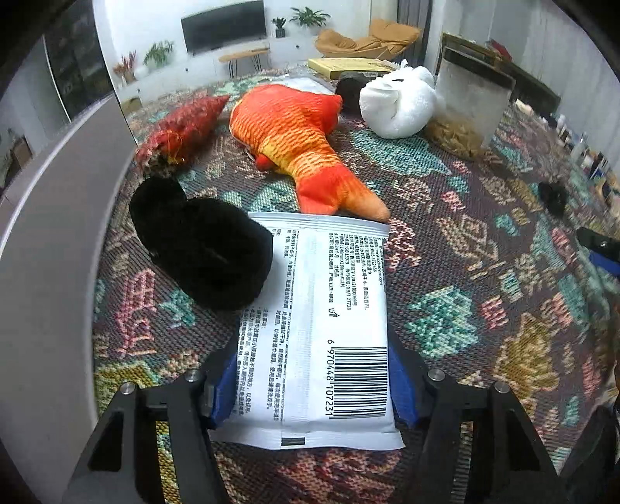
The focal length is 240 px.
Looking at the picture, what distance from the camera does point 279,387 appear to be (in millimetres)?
91

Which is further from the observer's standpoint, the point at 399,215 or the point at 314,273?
the point at 399,215

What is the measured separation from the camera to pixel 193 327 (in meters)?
0.128

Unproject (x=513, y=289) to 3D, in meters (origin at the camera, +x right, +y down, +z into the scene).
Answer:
(0.155, 0.017, 0.136)

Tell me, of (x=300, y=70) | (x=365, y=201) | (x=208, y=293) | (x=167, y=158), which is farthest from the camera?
(x=300, y=70)

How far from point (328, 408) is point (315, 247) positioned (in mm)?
79

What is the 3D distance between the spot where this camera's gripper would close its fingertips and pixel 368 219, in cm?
8.5

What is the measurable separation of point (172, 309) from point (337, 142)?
0.210 meters

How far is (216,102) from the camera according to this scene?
0.222 meters

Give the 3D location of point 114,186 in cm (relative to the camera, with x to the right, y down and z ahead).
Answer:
(-22.6, -9.2, 19.1)

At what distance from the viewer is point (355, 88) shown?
0.212 metres

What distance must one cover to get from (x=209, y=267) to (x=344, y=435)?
94 millimetres

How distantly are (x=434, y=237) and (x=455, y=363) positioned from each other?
91mm

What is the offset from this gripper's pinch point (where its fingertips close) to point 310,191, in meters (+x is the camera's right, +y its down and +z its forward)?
(-0.002, -0.086, 0.027)

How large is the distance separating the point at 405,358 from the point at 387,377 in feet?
0.041

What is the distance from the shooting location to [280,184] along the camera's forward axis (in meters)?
0.187

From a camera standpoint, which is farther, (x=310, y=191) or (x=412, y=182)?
(x=412, y=182)

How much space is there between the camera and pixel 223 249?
97 millimetres

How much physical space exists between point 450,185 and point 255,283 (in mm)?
197

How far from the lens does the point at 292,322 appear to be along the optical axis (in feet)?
0.343

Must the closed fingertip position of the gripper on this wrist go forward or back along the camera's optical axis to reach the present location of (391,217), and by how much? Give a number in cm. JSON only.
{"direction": "forward", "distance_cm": 3.8}

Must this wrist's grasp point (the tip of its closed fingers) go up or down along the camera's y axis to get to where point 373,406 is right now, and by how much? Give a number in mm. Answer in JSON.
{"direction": "down", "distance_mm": 26}

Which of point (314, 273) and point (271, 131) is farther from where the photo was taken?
point (271, 131)

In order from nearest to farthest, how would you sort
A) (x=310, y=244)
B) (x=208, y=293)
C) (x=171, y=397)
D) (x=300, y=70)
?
(x=171, y=397) < (x=208, y=293) < (x=310, y=244) < (x=300, y=70)

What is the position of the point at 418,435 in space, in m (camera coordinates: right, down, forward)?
(0.056, 0.090, 0.095)

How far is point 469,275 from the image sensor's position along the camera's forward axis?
0.471ft

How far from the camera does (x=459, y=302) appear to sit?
0.440 feet
